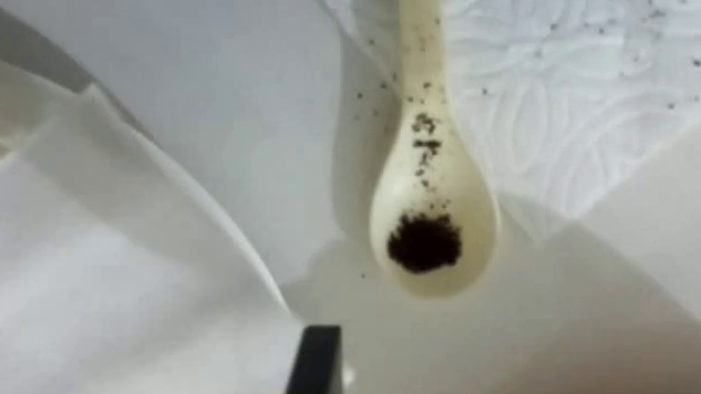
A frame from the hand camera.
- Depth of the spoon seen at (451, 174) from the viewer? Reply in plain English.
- Around 22.6 cm.
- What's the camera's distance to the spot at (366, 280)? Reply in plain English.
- The depth is 23.7 cm.
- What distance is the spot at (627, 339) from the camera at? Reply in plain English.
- Somewhere near 24.4 cm.
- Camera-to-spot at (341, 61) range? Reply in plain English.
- Roughly 21.7 cm.
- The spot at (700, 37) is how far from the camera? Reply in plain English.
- That's 21.6 cm.
